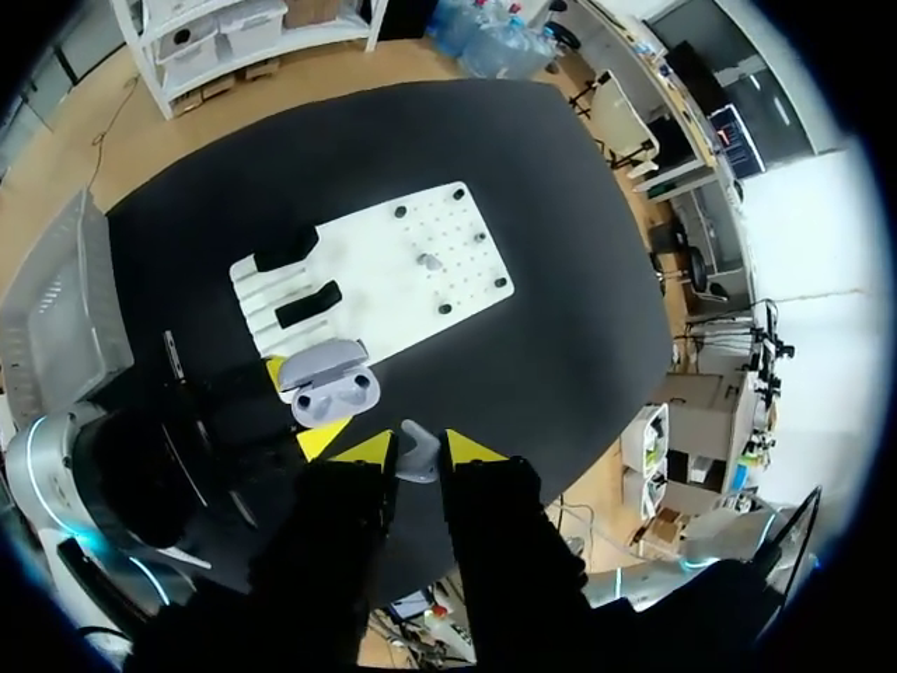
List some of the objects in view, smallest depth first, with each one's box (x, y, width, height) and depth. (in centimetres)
1. white plastic board: [230, 182, 284, 183], 31.7 cm
2. beige chair: [589, 70, 70, 108], 93.4 cm
3. white storage box: [622, 458, 45, 64], 115.8 cm
4. white storage box: [621, 404, 48, 73], 117.8 cm

